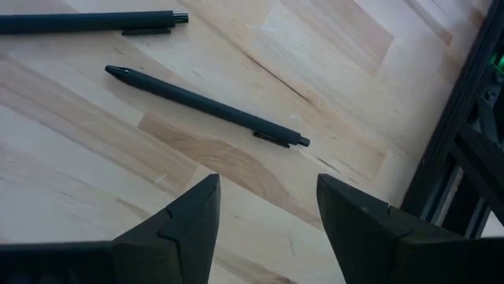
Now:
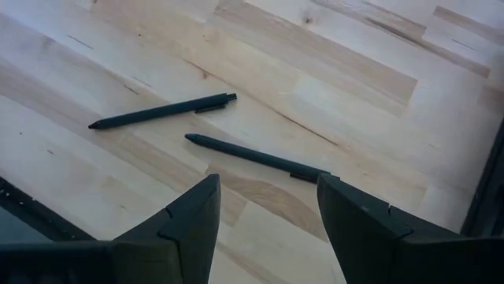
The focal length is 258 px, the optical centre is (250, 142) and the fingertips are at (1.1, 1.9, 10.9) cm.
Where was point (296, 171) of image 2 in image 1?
[261, 130]
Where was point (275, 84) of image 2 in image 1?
[241, 10]
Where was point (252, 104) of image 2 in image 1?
[209, 34]
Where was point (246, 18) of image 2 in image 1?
out of view
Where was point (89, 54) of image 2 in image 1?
out of view
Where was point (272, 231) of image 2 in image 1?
[228, 201]
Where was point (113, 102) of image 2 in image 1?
out of view
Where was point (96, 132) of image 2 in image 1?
out of view
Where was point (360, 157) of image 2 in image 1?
[331, 118]
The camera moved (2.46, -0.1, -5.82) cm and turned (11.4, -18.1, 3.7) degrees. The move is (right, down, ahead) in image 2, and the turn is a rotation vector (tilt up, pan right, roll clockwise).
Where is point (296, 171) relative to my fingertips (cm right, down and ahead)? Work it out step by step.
Match in image 1: (261, 130)
Lens distortion: small
Corrected for the turn = (261, 130) rotated by (-11.4, 18.1, -3.7) degrees = (348, 179)
Shift in x = 348 - 296 = 52 px
Pixels from centre = 348 - 250 = 98 px
Depth = (focal length * move right - pixels from centre * move ahead) / shift = (258 * 2.46 - 98 * (-5.82)) / 52 = (634.68 - (-570.36)) / 52 = 1205.04 / 52 = 23.2 cm
Right of the camera = (x - centre x) * depth / focal length = (296 - 250) * 23.2 / 258 = 4.1 cm
Down from the camera = (y - centre y) * depth / focal length = (171 - 142) * 23.2 / 258 = 2.6 cm
Offset = (right, down, depth) - fingertips = (4.1, 2.6, 23.2) - (1.1, 1.9, 10.9) = (3.0, 0.7, 12.3) cm
Between the fingers? no
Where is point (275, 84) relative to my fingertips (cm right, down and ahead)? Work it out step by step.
Match in image 1: (241, 10)
Lens distortion: small
Corrected for the turn = (241, 10) rotated by (-11.4, 18.1, -3.7) degrees = (315, 65)
Shift in x = 315 - 275 = 40 px
Pixels from centre = 315 - 250 = 65 px
Depth = (focal length * move right - pixels from centre * move ahead) / shift = (258 * 2.46 - 65 * (-5.82)) / 40 = (634.68 - (-378.3)) / 40 = 1012.98 / 40 = 25.3 cm
Right of the camera = (x - centre x) * depth / focal length = (275 - 250) * 25.3 / 258 = 2.5 cm
Down from the camera = (y - centre y) * depth / focal length = (84 - 142) * 25.3 / 258 = -5.7 cm
Offset = (right, down, depth) - fingertips = (2.5, -5.7, 25.3) - (1.1, 1.9, 10.9) = (1.4, -7.6, 14.4) cm
Between the fingers? no
